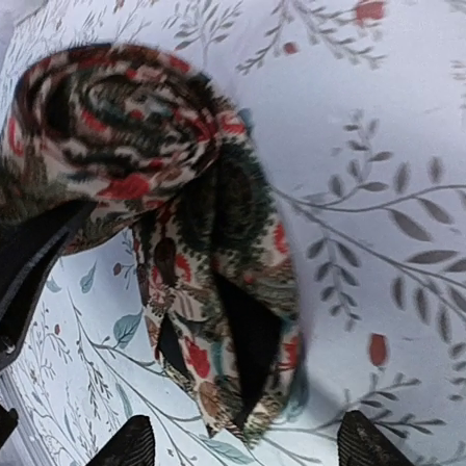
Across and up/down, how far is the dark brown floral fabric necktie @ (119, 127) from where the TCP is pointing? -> 3.3 centimeters to the left, 7.9 centimeters up
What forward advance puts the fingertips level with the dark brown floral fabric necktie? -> 2.9 centimeters
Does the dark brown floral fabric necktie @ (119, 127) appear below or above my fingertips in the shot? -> above
